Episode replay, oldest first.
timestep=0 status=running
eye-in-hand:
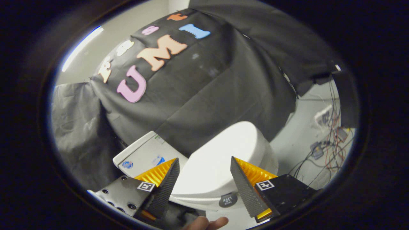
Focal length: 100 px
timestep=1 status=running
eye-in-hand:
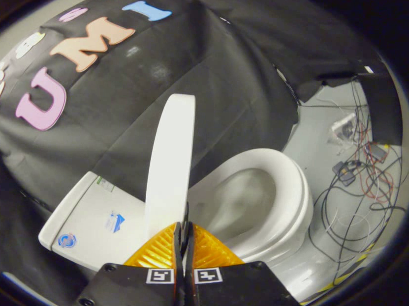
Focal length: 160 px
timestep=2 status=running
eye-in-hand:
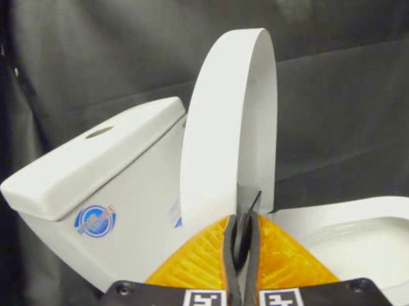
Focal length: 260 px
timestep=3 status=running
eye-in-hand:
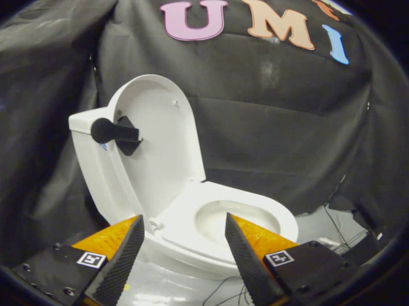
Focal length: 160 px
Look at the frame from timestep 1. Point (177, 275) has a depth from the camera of 0.06 m.
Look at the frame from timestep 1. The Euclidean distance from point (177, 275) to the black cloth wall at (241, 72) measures 0.91 m.
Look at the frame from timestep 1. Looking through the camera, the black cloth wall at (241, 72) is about 0.74 m away.
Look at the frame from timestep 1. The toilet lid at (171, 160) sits 0.13 m from the camera.
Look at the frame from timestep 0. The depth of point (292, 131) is 0.59 m.
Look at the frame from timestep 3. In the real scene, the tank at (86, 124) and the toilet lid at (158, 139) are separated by 0.22 m, point to point.
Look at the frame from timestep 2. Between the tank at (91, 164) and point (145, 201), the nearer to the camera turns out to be the tank at (91, 164).
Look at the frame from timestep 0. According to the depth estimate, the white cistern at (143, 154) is 0.41 m from the camera.
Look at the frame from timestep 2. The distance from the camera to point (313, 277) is 0.08 m.
